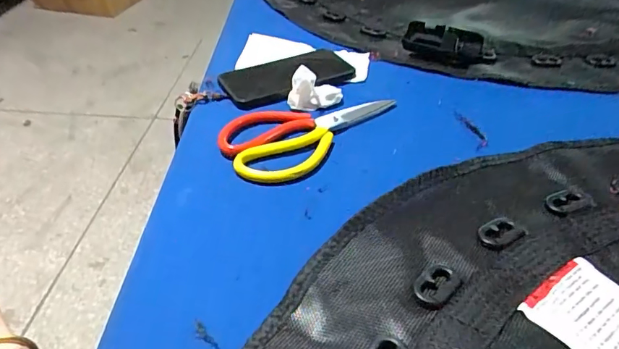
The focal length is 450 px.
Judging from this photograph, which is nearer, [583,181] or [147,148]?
[583,181]

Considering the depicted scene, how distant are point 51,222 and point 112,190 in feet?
0.68

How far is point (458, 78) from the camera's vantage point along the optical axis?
0.61m

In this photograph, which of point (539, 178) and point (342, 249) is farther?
point (539, 178)

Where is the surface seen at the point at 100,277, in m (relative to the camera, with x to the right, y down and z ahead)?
(-0.571, 0.281, 1.227)

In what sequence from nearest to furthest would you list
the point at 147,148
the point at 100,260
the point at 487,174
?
1. the point at 487,174
2. the point at 100,260
3. the point at 147,148

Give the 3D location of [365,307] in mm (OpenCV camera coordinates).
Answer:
(40, 94, 318)

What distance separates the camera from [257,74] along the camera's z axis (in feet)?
1.84

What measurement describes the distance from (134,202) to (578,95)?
1297 mm

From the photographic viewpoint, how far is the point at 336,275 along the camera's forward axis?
0.34m

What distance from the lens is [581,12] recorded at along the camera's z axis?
80.7 centimetres

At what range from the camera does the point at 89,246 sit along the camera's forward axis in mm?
1325

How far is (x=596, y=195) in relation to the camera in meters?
0.42

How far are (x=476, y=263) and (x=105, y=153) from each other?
66.08 inches

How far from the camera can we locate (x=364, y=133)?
1.622 ft

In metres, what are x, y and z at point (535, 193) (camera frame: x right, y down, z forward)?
(0.212, 0.018, 0.422)

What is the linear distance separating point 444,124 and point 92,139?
166.8 cm

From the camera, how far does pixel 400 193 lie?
1.293 feet

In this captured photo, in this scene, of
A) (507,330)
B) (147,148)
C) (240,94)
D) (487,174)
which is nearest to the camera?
(507,330)

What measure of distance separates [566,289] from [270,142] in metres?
0.29

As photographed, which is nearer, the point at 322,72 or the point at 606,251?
the point at 606,251

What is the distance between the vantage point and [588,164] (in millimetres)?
459

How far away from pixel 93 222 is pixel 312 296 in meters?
1.27
